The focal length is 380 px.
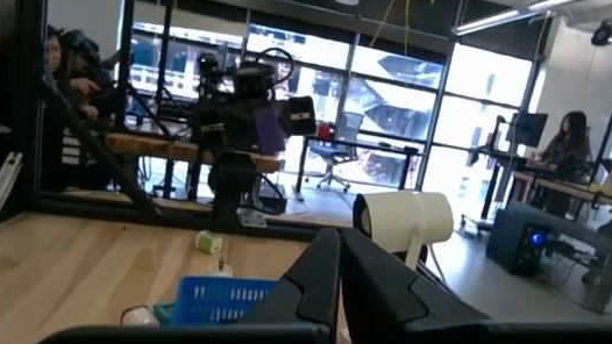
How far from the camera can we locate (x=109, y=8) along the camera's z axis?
8.623 feet

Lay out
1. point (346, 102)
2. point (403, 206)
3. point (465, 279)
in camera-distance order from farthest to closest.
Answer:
point (346, 102)
point (465, 279)
point (403, 206)

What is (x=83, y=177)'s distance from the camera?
1651 mm

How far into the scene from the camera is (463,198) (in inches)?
167.80

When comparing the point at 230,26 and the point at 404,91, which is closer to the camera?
the point at 230,26

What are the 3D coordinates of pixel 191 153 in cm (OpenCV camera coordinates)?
(-50.6, -7.9, 168.5)

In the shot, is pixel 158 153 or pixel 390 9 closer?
pixel 158 153

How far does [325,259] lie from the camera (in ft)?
0.269

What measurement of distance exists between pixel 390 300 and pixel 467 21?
4891mm

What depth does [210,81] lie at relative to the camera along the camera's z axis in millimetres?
615

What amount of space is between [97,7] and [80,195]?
2.408m

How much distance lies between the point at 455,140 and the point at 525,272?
5.799 feet

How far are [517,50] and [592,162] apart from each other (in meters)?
1.654

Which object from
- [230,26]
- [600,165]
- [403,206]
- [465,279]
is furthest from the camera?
[230,26]

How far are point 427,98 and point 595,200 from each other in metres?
2.081

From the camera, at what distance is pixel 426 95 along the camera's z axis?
14.332 ft

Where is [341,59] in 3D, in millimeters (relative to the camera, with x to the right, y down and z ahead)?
(391, -1237, 4231)

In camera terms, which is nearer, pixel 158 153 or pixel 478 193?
pixel 158 153

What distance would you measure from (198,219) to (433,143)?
4075 mm

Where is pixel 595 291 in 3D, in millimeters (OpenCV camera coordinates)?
(2128, 878, 2720)

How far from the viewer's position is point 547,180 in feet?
10.430

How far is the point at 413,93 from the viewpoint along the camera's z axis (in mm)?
4359

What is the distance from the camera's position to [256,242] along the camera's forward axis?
72.1 cm
